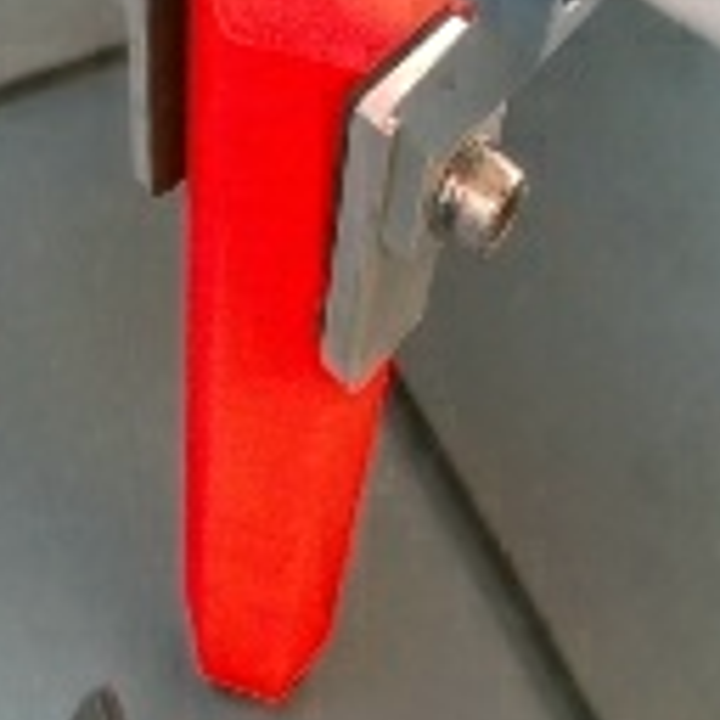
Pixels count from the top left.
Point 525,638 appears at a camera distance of 10.5 inches.
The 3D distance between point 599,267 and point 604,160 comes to 0.9 inches.
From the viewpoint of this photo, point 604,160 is 10.7 inches away.
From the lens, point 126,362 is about 11.4 inches away.
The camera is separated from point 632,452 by 10.0 inches.
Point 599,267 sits 10.5 inches from the camera.
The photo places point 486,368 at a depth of 10.9 inches.
